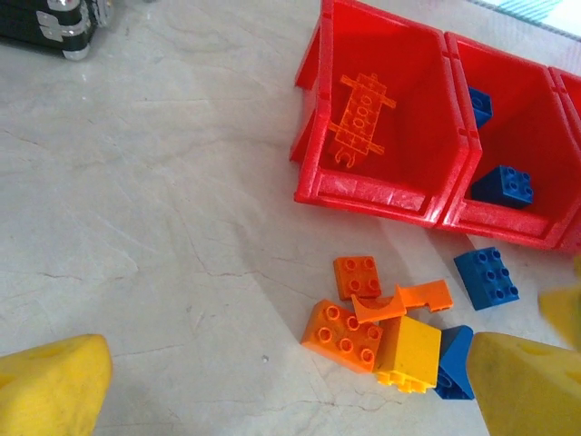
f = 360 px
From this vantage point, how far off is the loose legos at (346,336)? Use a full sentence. Seen from the camera, the loose legos at (346,336) lies at a depth of 240 millimetres.
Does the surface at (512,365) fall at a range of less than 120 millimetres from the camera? yes
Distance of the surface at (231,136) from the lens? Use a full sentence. Relative to the camera, the surface at (231,136) sits at a depth of 307 millimetres.
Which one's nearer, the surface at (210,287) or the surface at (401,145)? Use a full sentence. Comparing the surface at (210,287) and the surface at (401,145), the smaller distance from the camera belongs to the surface at (210,287).
